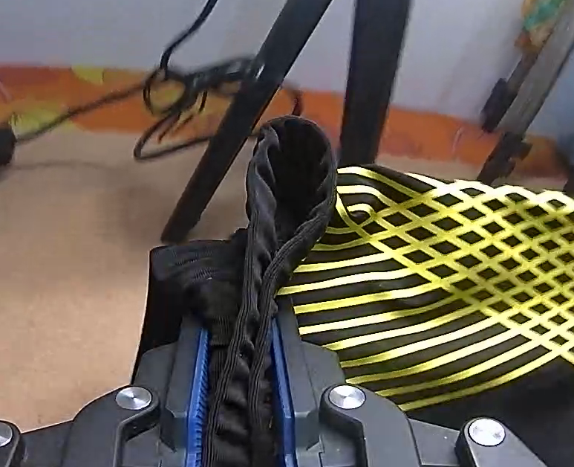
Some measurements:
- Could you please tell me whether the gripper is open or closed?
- Closed on the fabric
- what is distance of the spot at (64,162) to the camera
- 22.9 centimeters
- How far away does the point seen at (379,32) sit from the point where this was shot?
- 16.5 centimeters
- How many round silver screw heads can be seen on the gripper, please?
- There are four round silver screw heads visible.
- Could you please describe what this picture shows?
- A gripper is pinching a piece of black fabric with yellow lines over a tan surface, with dark bars and a black cable in the background.
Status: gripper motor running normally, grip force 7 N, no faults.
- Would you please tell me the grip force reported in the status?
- The reported grip force is 7 N.
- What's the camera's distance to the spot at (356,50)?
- 17.2 centimeters
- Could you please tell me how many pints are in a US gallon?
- Eight pints
